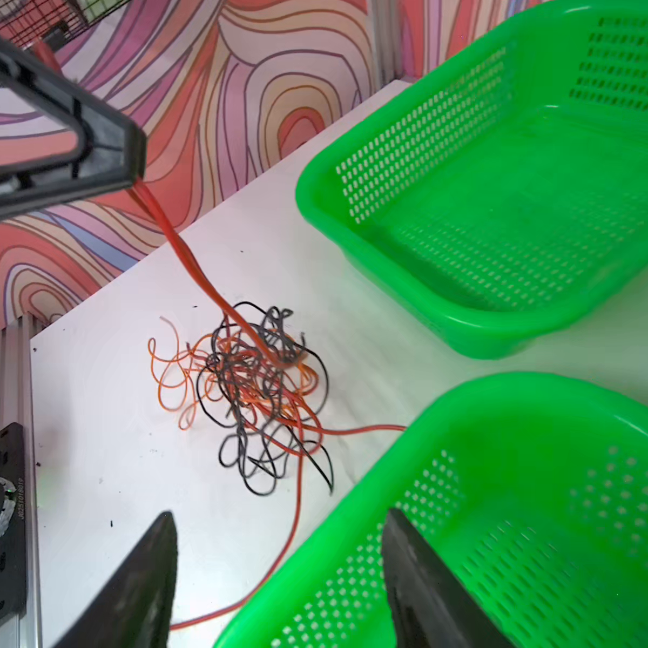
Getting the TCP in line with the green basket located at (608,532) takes 18.6 centimetres to the right and 9.8 centimetres down.
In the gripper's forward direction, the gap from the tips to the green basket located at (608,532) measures 6.5 centimetres.
